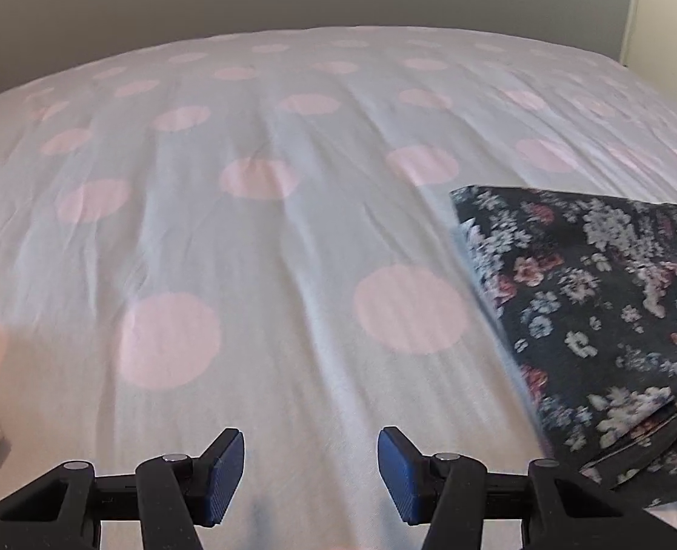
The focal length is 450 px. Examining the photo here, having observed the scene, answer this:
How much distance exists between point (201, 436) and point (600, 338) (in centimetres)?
21.5

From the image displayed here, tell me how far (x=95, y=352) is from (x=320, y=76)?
0.483 meters

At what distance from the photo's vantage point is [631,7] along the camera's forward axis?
1.534 m

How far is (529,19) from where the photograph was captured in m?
1.584

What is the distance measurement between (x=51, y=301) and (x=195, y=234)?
11.1 centimetres

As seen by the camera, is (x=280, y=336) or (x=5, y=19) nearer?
(x=280, y=336)

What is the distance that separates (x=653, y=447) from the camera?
0.170 metres

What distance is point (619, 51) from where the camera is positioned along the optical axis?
1.702m

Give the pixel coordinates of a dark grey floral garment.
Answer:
(633, 314)

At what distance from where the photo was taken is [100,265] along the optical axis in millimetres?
283

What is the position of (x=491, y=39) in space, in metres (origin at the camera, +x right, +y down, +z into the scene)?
(0.342, -0.535, 0.877)

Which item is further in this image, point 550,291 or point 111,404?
point 550,291

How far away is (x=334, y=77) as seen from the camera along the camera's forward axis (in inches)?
22.50

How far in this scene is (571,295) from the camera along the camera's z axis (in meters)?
0.244

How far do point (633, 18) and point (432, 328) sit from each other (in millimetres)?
2276

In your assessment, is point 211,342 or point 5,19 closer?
point 211,342

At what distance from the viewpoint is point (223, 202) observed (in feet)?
1.101

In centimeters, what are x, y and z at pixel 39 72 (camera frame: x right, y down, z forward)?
(-114.2, -84.6, 137.2)
